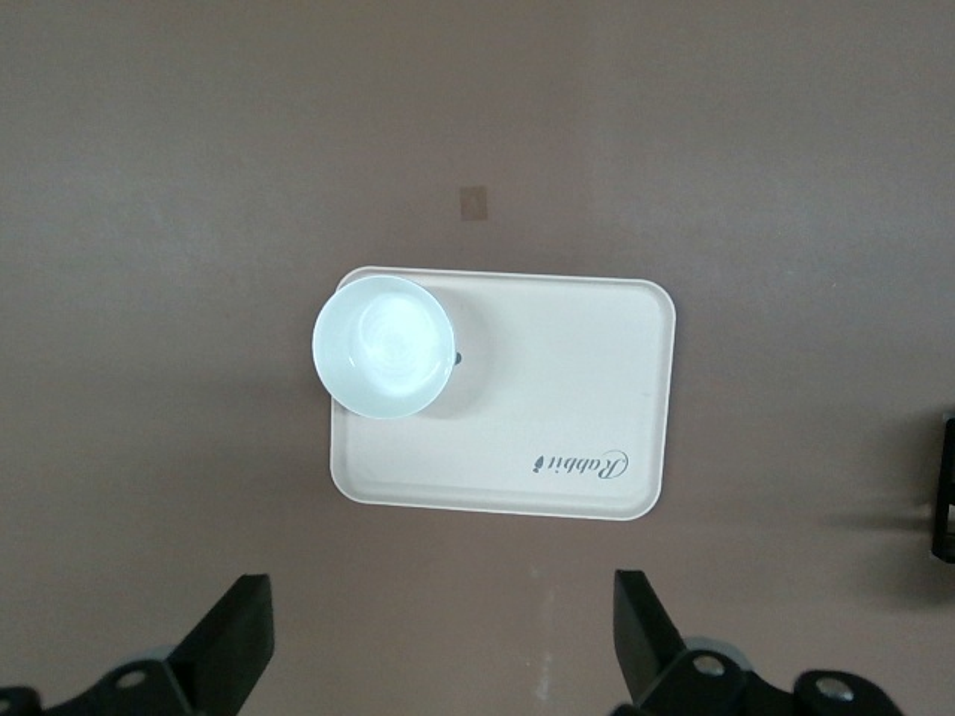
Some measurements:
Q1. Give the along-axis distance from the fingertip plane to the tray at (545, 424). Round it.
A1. About 37 cm.

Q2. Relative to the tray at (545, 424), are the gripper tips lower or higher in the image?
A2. Lower.

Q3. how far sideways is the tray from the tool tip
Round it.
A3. 7 cm to the right.

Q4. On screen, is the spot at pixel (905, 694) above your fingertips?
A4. No.

